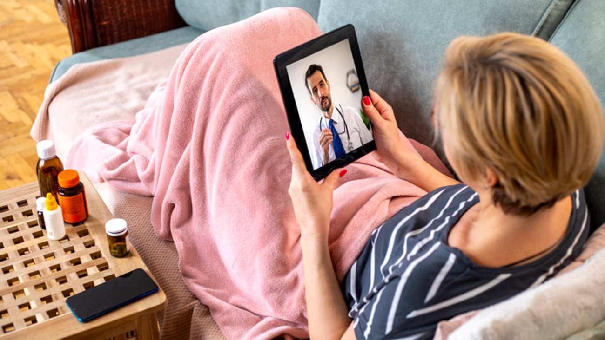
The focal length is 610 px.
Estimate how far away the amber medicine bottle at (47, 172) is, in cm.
128.3
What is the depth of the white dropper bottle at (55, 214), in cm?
118.8
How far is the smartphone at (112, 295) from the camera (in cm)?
107.4
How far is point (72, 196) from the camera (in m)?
1.229
